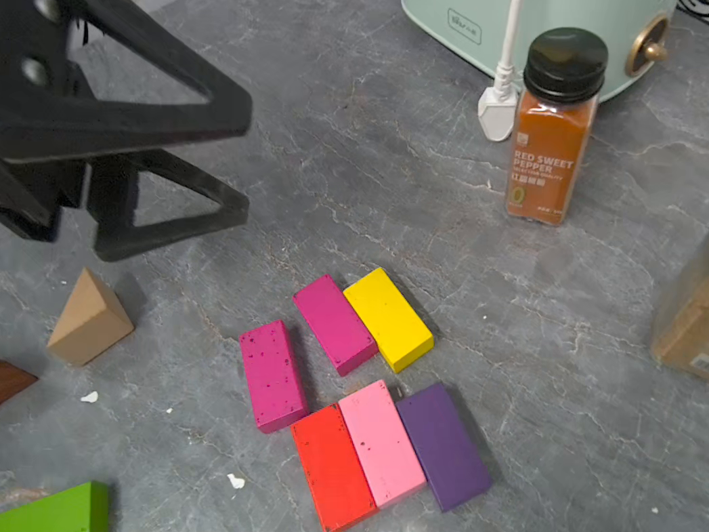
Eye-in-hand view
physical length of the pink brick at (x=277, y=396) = 62 millimetres
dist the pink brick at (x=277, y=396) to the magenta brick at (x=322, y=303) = 62 millimetres
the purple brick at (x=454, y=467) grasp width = 29 millimetres
